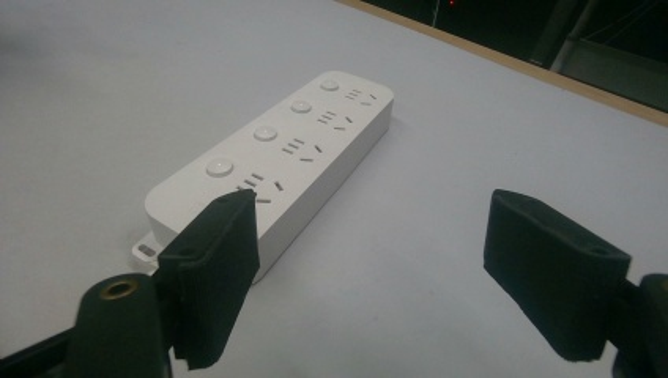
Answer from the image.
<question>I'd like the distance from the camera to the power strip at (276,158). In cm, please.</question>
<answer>20.8 centimeters from the camera.</answer>
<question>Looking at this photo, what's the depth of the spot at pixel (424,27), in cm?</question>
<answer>It's about 56.8 centimeters away.</answer>
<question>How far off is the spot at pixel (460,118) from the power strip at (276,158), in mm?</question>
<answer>204 millimeters</answer>
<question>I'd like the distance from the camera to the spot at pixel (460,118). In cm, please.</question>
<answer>I'd estimate 32.8 centimeters.</answer>
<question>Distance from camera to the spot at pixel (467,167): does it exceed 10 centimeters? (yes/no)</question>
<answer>yes</answer>
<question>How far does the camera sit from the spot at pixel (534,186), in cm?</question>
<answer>The depth is 26.6 centimeters.</answer>
